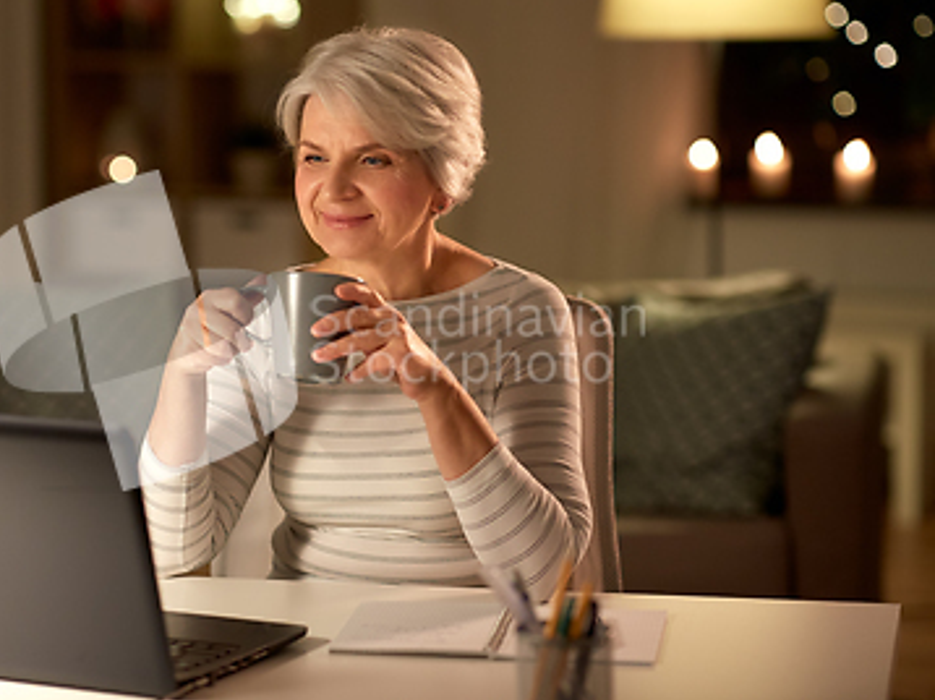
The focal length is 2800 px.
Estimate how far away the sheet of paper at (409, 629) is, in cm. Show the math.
Edge pixels: (341, 628), (509, 628)
True span ≈ 13.0 cm
Span in the image = 509 - 341 = 168 px
Depth = focal length × true span / span in the image = 2800 × 13.0 / 168 = 216.7 cm
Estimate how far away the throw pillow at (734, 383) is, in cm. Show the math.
Edge pixels: (713, 289), (713, 515)
True span ≈ 29.4 cm
Span in the image = 515 - 289 = 226 px
Depth = focal length × true span / span in the image = 2800 × 29.4 / 226 = 364.2 cm
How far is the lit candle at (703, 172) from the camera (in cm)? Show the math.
Edge pixels: (703, 137), (703, 200)
True span ≈ 12.4 cm
Span in the image = 200 - 137 = 63 px
Depth = focal length × true span / span in the image = 2800 × 12.4 / 63 = 551.1 cm
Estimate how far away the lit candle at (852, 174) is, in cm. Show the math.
Edge pixels: (855, 138), (855, 202)
True span ≈ 12.6 cm
Span in the image = 202 - 138 = 64 px
Depth = focal length × true span / span in the image = 2800 × 12.6 / 64 = 551.2 cm
